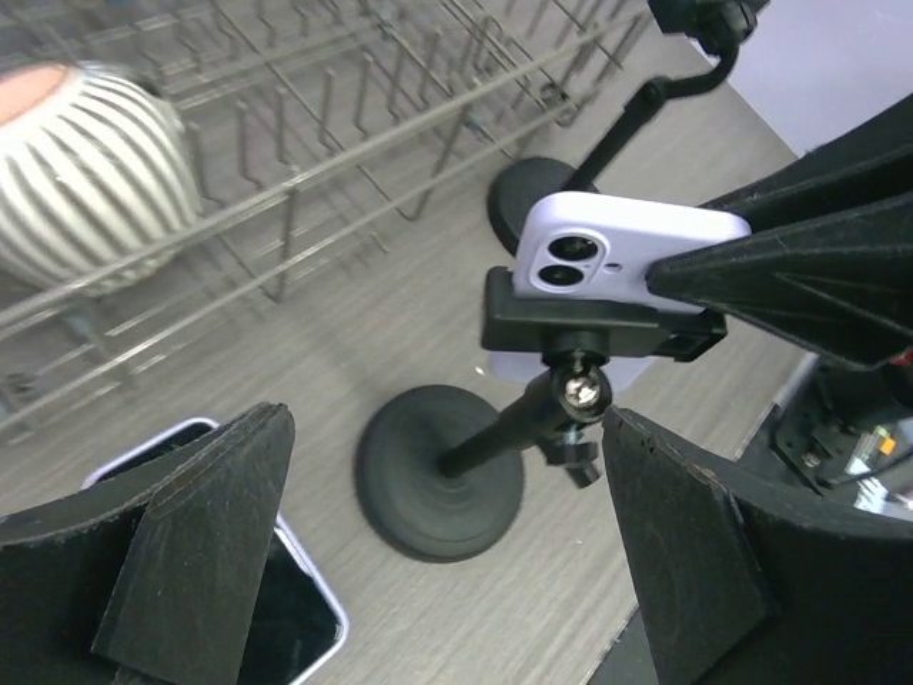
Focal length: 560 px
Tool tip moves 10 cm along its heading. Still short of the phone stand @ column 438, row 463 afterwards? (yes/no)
no
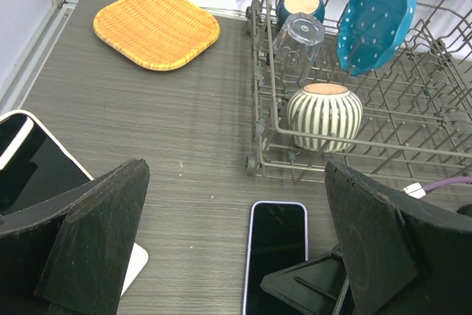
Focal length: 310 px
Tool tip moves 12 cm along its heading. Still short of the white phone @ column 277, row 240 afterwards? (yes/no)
no
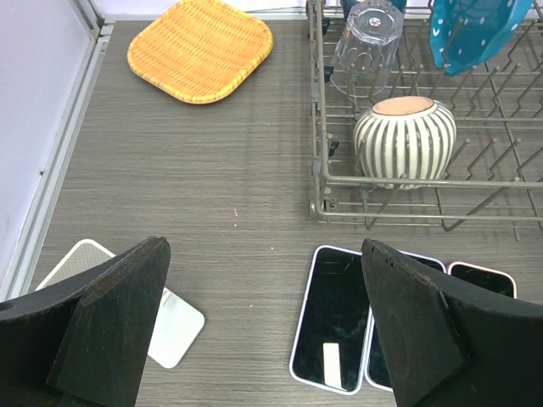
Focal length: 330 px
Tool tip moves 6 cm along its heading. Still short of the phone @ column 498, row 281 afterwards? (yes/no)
yes
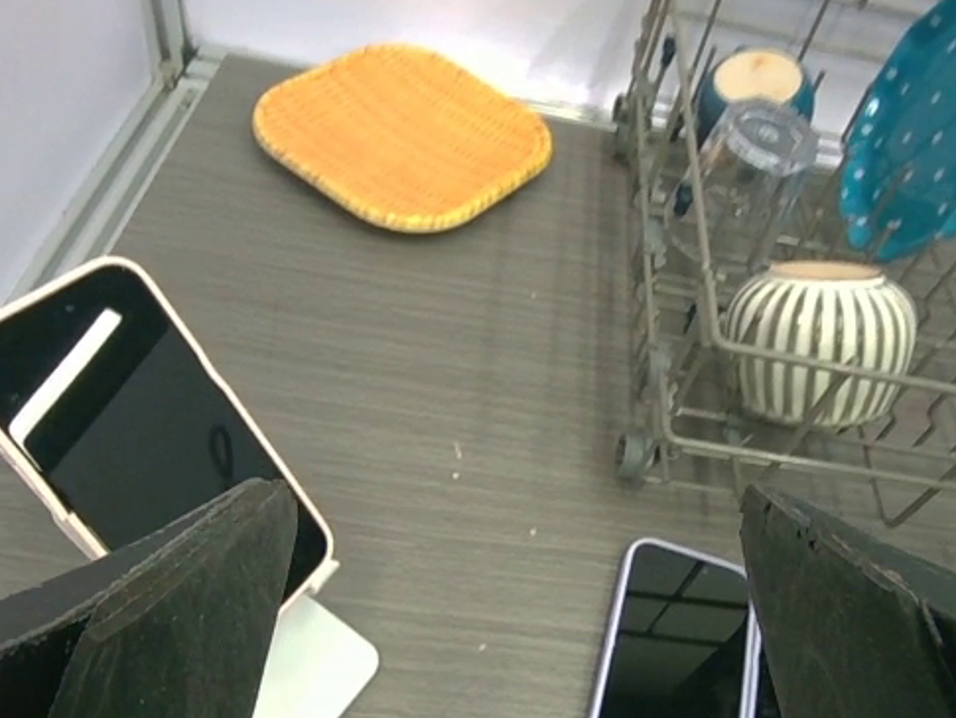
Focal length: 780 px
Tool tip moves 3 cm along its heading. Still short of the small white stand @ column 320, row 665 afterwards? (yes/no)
yes
